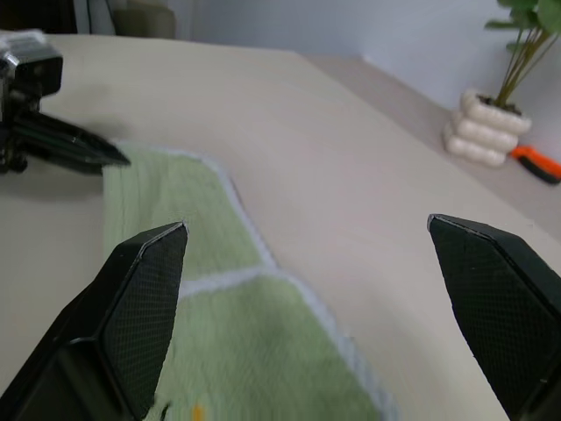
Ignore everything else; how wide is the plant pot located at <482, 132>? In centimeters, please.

Just about 9.6 cm.

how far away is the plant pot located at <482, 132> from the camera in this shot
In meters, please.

I'd estimate 0.484 m.

